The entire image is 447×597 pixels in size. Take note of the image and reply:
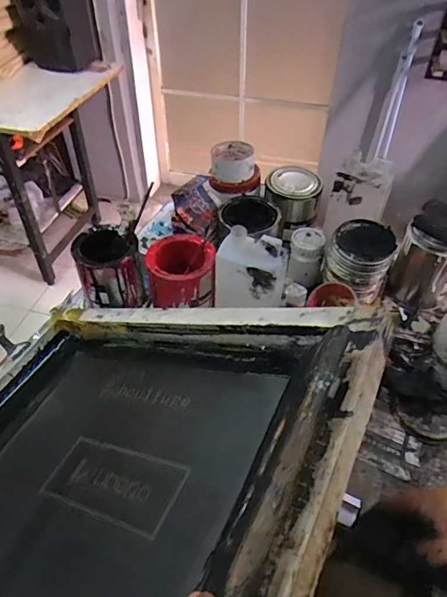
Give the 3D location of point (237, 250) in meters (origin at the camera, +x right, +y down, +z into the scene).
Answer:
(0.020, -0.067, 0.616)

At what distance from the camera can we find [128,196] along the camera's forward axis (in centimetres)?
252.5

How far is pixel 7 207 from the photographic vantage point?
1961 mm

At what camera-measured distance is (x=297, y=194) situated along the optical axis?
2.681 feet

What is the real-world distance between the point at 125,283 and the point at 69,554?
431 mm

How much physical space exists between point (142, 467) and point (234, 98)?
2116 mm

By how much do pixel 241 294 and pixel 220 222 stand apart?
18.9 cm

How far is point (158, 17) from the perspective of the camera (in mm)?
1996

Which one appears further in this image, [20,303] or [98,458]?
[20,303]

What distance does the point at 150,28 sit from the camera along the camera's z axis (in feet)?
6.67

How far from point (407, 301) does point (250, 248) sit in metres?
0.40

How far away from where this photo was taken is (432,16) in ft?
5.42

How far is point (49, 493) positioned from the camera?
0.48 meters

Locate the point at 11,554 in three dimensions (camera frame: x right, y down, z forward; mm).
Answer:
(-211, 254, 437)

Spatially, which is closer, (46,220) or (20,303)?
(20,303)

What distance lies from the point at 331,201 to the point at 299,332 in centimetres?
43.0

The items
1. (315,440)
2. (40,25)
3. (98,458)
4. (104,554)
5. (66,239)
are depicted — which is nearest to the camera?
(315,440)

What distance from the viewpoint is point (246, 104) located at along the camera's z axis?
2.15m

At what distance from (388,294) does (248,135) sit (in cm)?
175.8

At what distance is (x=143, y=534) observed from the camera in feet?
1.28

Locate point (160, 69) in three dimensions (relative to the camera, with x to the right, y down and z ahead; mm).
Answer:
(-316, -1142, 2194)

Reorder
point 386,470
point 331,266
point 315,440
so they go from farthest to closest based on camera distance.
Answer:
point 331,266 > point 386,470 > point 315,440

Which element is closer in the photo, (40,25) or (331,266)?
(331,266)
